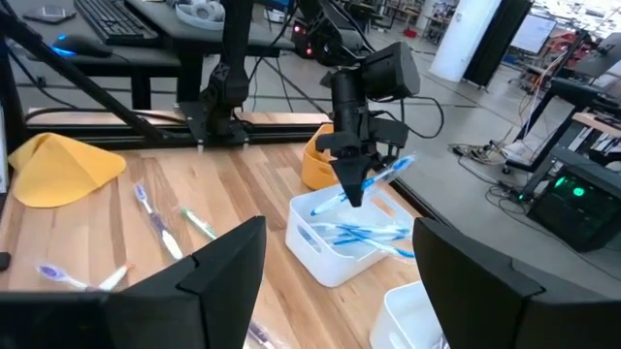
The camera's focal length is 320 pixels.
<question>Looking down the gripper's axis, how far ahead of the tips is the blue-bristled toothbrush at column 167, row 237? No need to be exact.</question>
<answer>about 31 cm</answer>
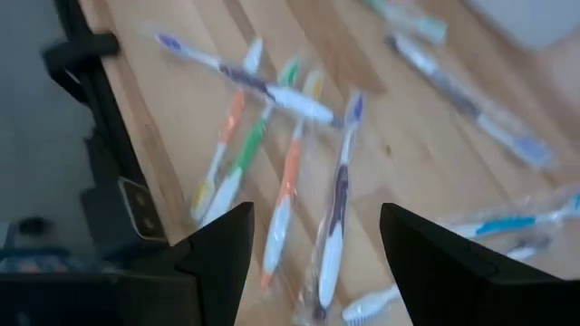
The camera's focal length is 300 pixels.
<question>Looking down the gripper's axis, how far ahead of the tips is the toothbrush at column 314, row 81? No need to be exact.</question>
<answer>about 19 cm</answer>
